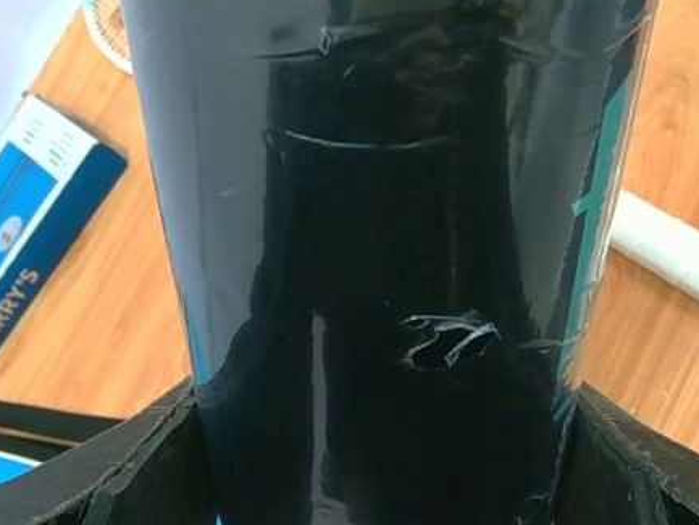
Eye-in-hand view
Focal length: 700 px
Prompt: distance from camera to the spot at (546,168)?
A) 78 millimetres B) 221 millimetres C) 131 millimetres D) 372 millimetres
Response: A

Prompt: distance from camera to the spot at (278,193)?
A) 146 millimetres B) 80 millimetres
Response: B

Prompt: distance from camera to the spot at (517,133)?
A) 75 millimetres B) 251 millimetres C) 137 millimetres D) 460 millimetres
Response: A

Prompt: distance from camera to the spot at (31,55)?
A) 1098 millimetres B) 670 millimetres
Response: B

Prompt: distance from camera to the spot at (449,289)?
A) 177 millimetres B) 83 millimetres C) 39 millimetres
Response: B

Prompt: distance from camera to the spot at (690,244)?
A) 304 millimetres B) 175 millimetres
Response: A

